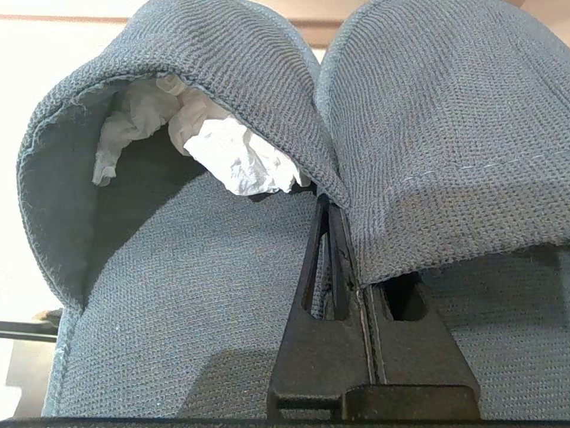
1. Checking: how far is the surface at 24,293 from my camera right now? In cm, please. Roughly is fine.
Approximately 64 cm.
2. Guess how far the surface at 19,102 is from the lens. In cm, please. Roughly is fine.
Depth: 69 cm.
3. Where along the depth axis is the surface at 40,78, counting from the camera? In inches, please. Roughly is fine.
The surface at 40,78 sits about 27 in away.
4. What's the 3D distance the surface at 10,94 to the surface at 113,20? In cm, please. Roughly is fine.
Close to 23 cm.
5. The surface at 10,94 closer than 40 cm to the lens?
no
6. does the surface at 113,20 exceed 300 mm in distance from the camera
yes
